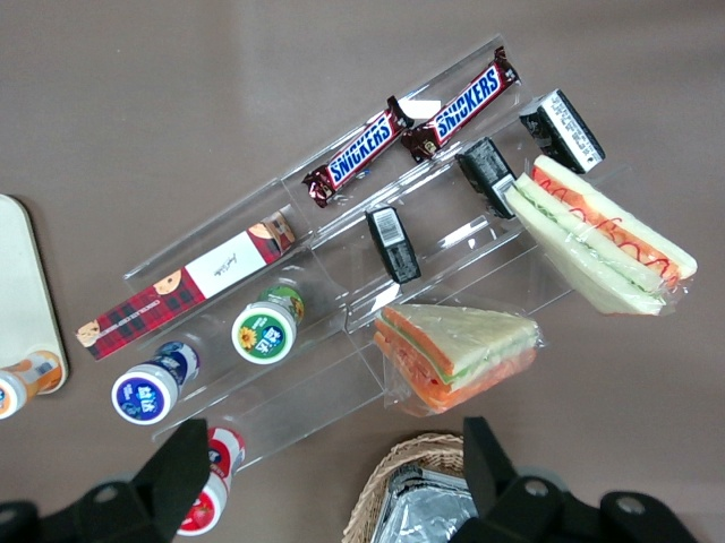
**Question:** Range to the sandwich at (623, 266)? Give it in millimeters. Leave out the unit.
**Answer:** 304

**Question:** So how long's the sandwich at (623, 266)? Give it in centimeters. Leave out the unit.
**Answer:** 14.9

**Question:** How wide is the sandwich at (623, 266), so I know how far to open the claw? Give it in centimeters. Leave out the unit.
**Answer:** 6.6

